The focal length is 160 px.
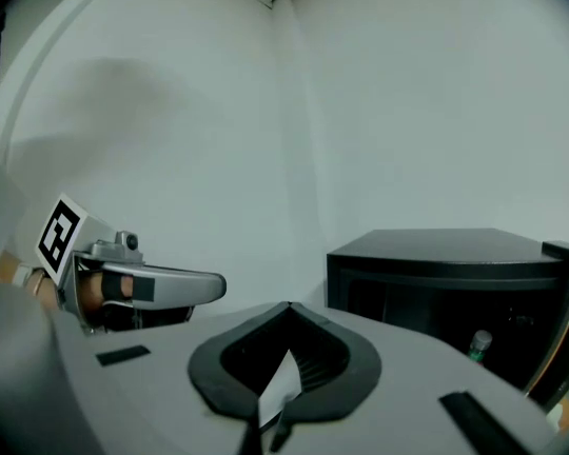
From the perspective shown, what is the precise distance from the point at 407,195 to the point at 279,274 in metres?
0.54

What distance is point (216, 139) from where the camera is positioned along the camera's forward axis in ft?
1.46

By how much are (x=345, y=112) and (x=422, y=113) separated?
27.1cm

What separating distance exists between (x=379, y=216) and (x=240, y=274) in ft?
1.65

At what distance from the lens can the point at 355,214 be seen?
0.53 m

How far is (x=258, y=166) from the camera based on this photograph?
56.0 cm

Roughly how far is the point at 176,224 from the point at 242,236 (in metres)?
0.21

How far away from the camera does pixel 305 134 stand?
565 millimetres

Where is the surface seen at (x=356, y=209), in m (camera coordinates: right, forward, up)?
(0.256, 0.529, 0.066)

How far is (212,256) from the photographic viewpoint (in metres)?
0.44

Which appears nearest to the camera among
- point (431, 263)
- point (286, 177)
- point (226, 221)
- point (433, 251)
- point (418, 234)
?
point (431, 263)

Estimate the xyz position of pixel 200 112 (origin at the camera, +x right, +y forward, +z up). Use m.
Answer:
(-0.265, 0.400, 0.358)

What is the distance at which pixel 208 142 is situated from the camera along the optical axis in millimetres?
427

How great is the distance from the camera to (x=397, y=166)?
41.5cm

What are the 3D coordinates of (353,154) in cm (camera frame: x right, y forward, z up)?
(24.4, 50.6, 26.2)

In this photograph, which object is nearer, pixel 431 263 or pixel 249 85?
pixel 431 263

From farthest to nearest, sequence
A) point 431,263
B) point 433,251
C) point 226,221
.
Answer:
point 226,221
point 433,251
point 431,263

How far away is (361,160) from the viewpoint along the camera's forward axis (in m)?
0.49

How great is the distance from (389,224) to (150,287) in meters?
0.58

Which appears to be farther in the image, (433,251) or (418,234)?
(418,234)

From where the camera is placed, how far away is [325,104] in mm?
540

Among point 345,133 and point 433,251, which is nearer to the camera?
point 433,251

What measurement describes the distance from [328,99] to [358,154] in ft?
0.92
